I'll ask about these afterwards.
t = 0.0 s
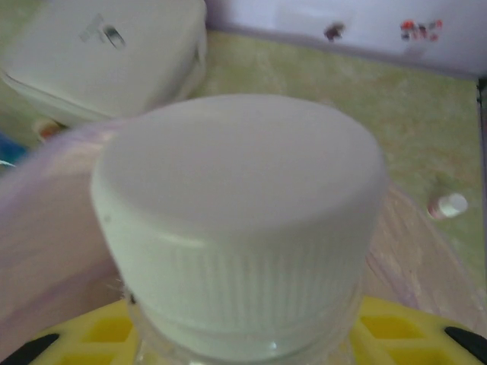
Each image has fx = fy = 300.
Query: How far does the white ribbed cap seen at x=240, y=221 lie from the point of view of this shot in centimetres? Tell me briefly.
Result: About 4.8 cm.
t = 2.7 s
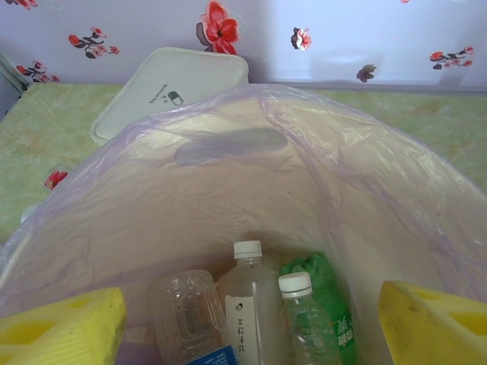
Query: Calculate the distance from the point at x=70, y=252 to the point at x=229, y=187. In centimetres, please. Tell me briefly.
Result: 13.6 cm or so.
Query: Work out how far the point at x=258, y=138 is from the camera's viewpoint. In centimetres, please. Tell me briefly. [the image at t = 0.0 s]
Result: 6.5 cm or so.
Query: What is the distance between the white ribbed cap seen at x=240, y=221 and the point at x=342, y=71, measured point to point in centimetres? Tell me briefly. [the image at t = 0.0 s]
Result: Approximately 55.3 cm.
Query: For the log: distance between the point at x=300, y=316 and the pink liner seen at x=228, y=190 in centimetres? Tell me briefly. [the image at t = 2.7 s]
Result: I get 14.6 cm.
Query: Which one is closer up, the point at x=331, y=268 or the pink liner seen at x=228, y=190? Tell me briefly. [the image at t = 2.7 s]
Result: the pink liner seen at x=228, y=190
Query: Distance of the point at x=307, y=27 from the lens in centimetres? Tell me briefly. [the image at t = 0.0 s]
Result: The camera is 53.2 cm from the point at x=307, y=27.
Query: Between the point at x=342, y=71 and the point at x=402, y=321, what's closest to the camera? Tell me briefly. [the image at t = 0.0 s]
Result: Looks like the point at x=402, y=321.
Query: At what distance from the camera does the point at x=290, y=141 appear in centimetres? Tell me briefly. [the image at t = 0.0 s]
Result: Depth: 6.4 cm.
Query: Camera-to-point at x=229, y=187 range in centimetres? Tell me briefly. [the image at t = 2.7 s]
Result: Looks like 27.6 cm.
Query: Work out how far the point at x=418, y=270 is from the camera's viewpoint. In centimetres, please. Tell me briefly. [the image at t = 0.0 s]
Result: Roughly 14.7 cm.
